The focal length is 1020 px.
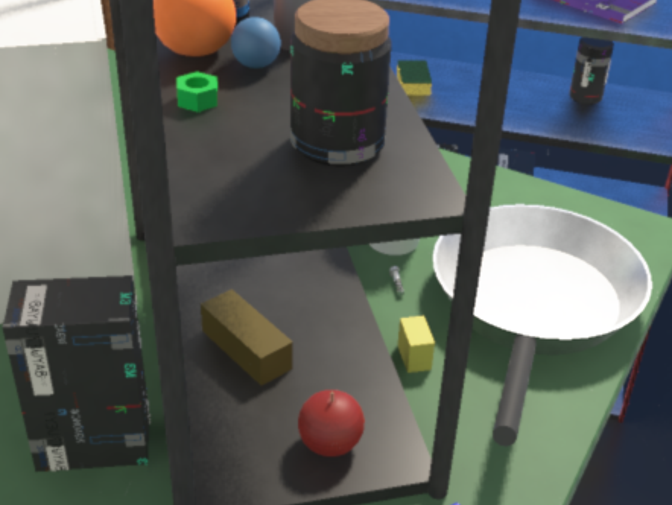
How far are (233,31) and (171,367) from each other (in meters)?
0.313

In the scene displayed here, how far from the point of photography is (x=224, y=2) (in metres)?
0.885

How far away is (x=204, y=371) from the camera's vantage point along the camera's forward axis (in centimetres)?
101.0

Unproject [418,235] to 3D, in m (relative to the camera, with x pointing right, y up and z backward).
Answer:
(0.060, 0.013, -0.733)

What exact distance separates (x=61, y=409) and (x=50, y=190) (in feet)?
0.771

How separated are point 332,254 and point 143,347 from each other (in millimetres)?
243

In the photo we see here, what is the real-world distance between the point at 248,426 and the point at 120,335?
17.6cm

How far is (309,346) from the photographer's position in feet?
3.427

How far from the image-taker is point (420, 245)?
1.218m

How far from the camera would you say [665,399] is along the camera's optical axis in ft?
7.539

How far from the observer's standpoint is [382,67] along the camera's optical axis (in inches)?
29.10

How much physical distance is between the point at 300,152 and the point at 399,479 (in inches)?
12.48

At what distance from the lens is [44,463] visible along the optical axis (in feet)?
3.009

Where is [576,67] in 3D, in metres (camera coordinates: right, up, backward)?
(0.464, 0.355, -1.958)

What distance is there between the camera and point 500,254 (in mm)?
1201

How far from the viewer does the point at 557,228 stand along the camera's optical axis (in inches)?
47.61

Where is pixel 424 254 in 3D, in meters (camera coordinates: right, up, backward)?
(0.105, -0.003, -1.204)

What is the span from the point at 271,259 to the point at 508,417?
1.233 feet
